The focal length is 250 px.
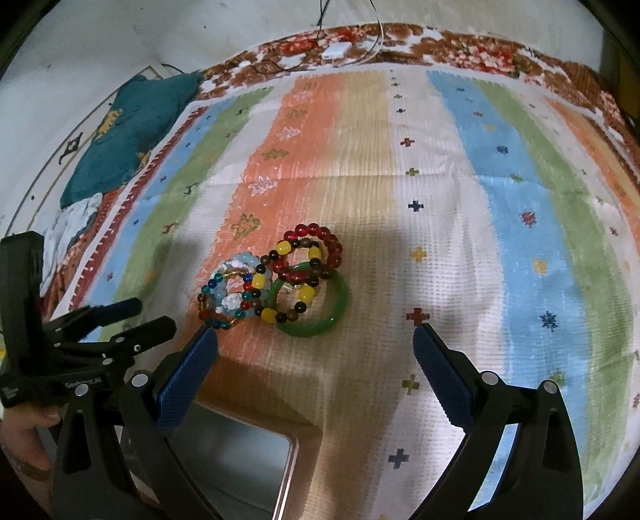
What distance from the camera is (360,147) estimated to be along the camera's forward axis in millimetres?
312

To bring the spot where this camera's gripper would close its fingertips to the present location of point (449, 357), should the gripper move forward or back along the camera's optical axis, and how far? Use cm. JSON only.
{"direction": "back", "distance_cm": 5.0}

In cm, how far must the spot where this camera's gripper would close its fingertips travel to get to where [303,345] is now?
8.0

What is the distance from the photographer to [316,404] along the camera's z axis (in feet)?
0.566

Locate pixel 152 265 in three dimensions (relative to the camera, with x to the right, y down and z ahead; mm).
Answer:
(-238, 5, 293)

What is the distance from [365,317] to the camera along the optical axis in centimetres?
20.0

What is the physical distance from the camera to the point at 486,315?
168 mm

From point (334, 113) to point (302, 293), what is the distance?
1.121 ft

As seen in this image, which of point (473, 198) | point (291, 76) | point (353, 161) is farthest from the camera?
point (291, 76)

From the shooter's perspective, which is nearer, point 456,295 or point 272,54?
point 456,295

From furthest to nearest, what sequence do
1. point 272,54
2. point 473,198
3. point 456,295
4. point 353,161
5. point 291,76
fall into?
point 272,54
point 291,76
point 353,161
point 473,198
point 456,295

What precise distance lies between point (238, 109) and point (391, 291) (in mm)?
558

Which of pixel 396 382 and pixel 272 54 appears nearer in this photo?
pixel 396 382

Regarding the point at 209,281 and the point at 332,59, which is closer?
the point at 209,281

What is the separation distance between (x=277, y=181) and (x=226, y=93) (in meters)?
0.567

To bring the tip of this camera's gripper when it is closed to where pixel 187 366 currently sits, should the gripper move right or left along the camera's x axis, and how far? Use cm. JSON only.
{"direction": "left", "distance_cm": 5.0}

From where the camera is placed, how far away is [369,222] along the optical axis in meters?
0.246

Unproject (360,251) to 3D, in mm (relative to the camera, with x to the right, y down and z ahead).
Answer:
(39, -10, 233)

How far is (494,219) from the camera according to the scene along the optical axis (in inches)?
8.17

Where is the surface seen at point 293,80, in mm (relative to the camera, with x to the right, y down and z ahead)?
(-68, -470, 507)

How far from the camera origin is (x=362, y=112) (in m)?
0.363

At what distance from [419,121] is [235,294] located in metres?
0.359

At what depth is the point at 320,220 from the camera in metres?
0.263

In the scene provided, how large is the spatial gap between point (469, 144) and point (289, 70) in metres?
0.592

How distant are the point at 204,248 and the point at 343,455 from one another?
0.269m

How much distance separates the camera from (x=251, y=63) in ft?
2.149

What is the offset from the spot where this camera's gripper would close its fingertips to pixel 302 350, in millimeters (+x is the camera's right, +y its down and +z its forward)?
(-15, 38, 68)
